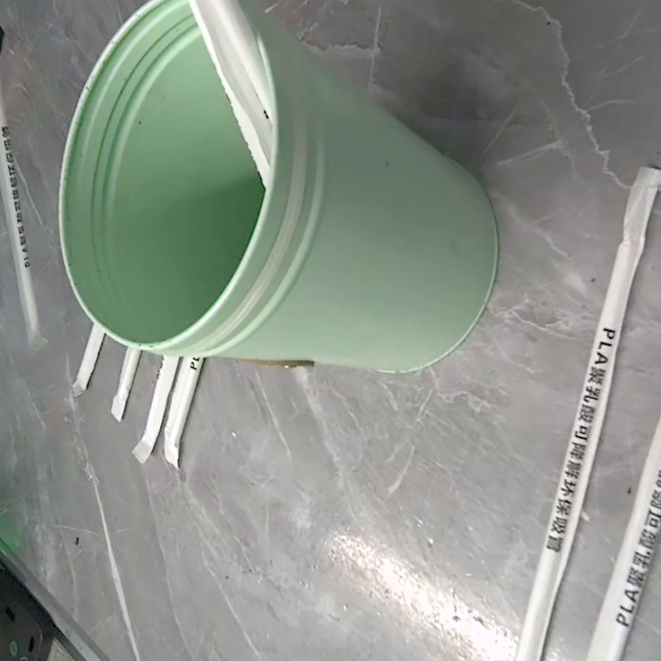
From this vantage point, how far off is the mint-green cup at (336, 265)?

Maybe 201 millimeters.

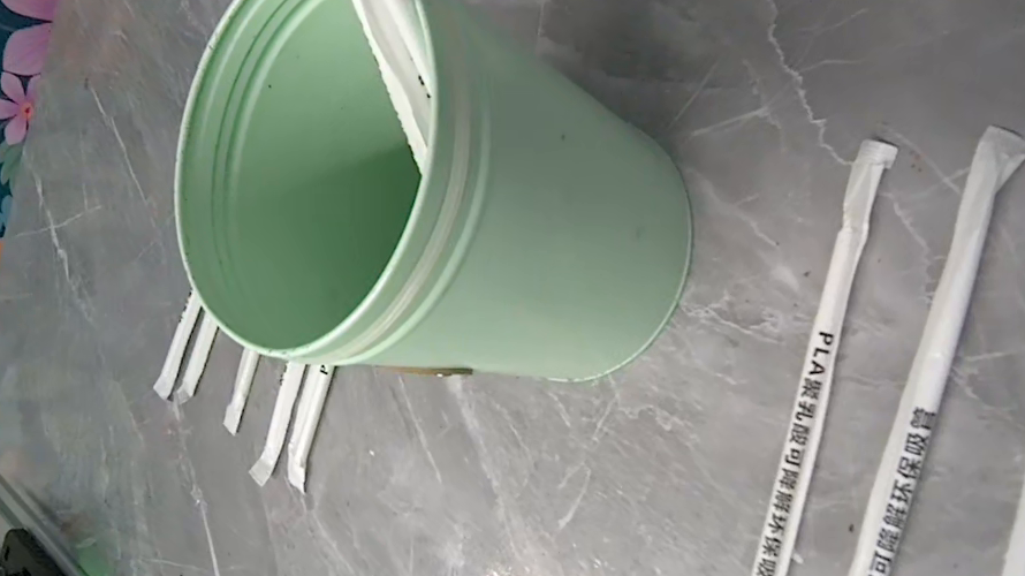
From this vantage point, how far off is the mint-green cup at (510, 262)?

Maybe 210 millimeters.

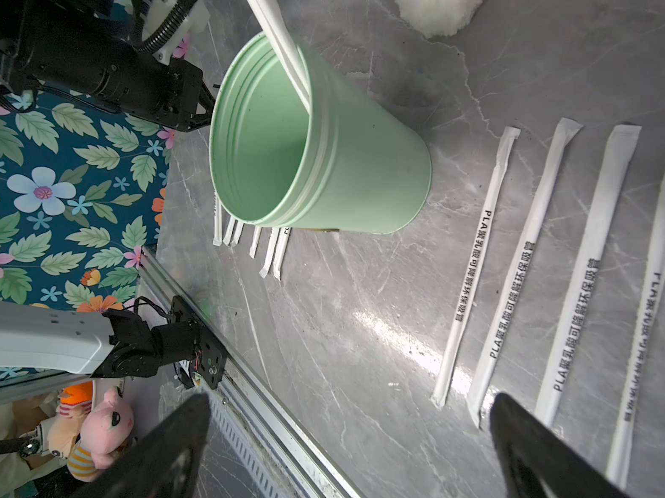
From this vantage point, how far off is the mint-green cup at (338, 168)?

Maybe 164 millimeters.

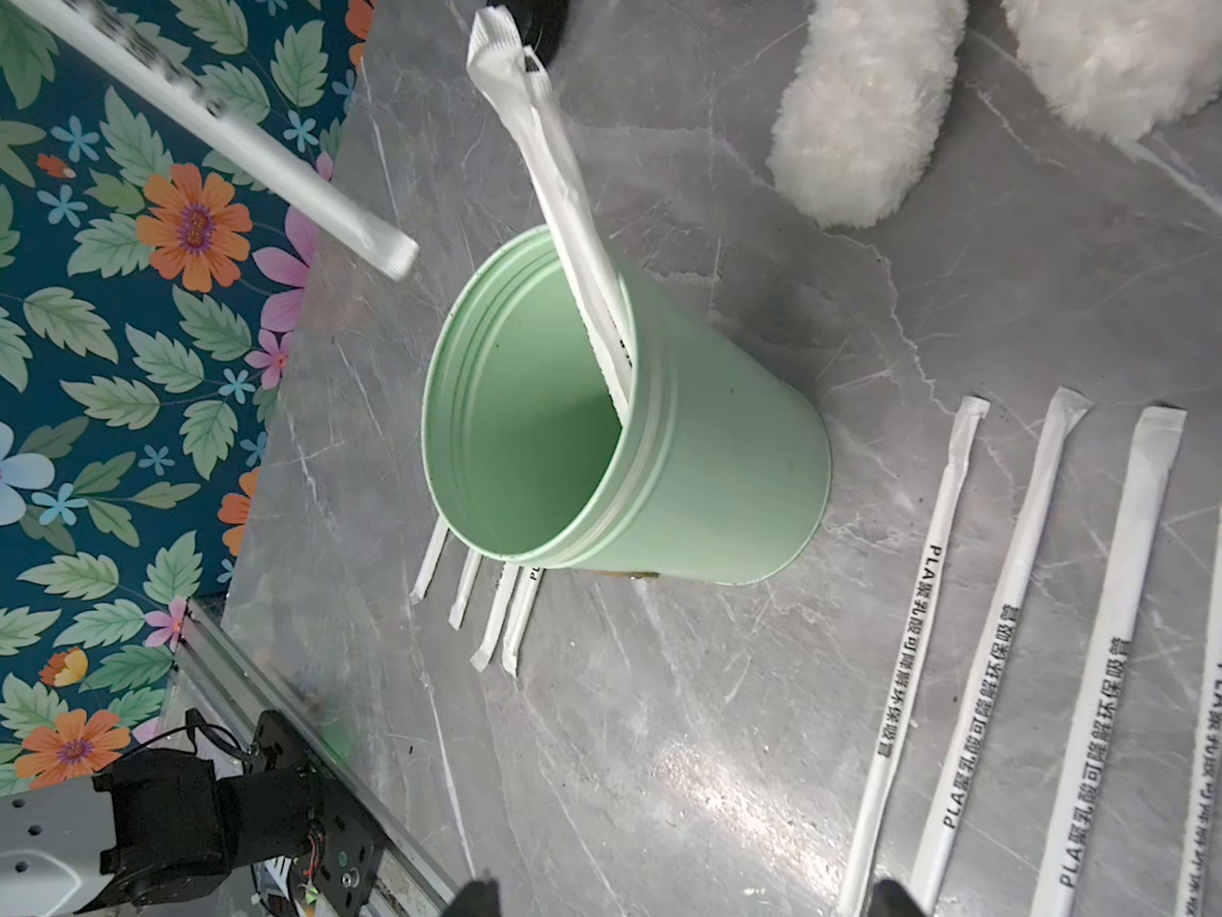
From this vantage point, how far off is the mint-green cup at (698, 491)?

Maybe 226 millimeters.

